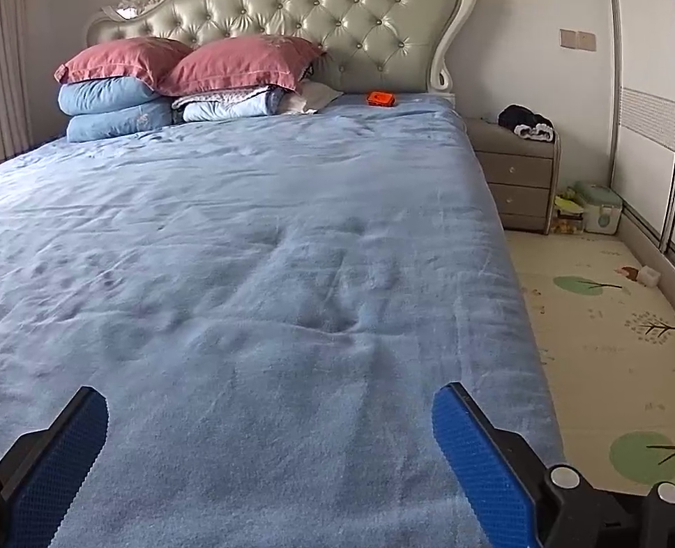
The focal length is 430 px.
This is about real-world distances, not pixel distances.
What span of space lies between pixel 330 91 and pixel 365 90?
17.2 centimetres

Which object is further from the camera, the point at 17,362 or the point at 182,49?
the point at 182,49

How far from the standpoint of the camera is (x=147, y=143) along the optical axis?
49.62 inches

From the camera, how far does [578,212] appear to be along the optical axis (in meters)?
1.749

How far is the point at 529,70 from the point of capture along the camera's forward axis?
1752 millimetres

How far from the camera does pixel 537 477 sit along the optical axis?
0.073 metres

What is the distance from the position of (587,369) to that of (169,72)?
1.859m

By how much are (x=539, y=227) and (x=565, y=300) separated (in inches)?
21.56

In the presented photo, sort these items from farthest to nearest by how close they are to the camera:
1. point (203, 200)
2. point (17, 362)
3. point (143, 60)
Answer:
point (143, 60) → point (203, 200) → point (17, 362)

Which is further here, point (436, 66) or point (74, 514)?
point (436, 66)

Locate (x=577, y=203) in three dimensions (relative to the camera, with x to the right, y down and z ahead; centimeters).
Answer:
(117.1, -33.1, 182.3)

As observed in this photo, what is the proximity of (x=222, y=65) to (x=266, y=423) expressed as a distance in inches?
63.46

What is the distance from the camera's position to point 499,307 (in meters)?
0.369

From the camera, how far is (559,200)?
181.5 cm

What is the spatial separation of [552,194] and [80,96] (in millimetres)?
2151

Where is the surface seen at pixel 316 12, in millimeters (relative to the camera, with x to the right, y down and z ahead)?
(-55, -1208, 1728)

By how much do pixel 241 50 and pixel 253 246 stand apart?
136.0cm

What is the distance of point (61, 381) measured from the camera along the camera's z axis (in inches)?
10.49

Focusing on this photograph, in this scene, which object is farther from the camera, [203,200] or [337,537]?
[203,200]

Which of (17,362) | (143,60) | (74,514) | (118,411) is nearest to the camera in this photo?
(74,514)

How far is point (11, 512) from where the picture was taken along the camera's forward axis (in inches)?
1.96

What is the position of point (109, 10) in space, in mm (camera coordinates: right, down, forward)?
(-1247, -1545, 1866)

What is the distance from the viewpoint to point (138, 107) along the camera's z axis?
1591 millimetres
